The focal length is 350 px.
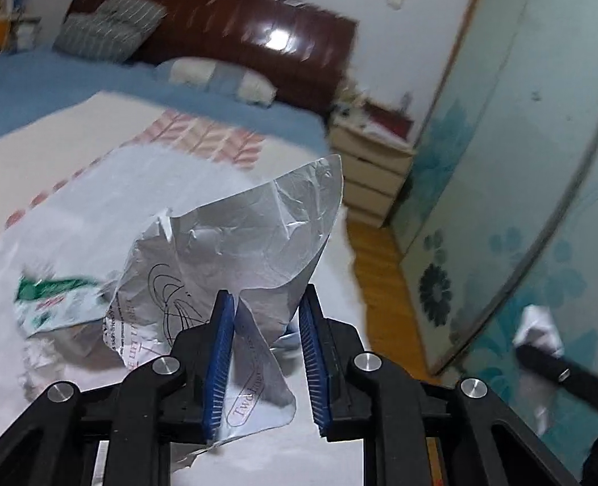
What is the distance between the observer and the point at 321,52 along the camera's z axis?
5.854ft

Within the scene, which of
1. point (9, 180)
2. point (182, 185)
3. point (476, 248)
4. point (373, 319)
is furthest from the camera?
point (373, 319)

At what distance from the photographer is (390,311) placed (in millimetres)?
1455

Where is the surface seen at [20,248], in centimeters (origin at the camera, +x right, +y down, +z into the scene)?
(-38.3, 1.5, 37.5)

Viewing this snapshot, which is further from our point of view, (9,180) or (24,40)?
(24,40)

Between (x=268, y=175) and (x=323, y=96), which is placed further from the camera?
(x=323, y=96)

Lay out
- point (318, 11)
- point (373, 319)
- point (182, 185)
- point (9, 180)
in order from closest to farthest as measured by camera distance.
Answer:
point (9, 180), point (182, 185), point (373, 319), point (318, 11)

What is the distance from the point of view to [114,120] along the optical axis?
885 mm

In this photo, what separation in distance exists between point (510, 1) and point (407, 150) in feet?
3.42

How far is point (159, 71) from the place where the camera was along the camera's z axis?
1.51m

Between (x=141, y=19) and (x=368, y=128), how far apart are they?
141.0 cm

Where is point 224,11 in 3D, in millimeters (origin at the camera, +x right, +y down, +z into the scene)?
(-398, -1326, 1661)

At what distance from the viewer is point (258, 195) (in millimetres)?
129

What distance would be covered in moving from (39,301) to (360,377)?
1.202 ft

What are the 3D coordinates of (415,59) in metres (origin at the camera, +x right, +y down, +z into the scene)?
(0.756, -1.124, 1.896)

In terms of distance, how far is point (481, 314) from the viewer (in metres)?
1.06

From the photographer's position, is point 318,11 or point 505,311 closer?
point 505,311

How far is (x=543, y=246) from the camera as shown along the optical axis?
88.5 cm

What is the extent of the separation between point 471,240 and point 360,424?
1.35 meters

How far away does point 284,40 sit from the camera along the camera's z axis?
1744 millimetres

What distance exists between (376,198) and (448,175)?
48.4cm

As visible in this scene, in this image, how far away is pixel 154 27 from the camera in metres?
1.60

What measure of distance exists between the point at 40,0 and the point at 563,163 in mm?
3113
